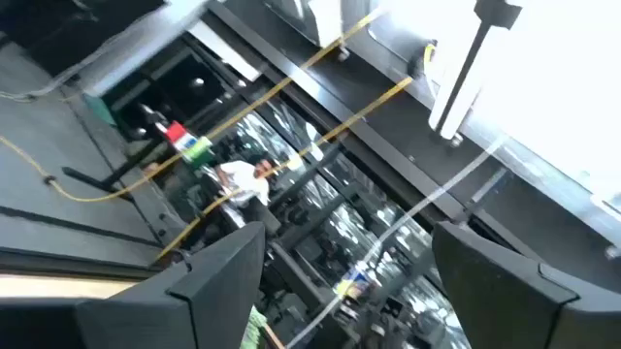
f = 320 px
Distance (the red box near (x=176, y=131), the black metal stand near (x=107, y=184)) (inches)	46.6
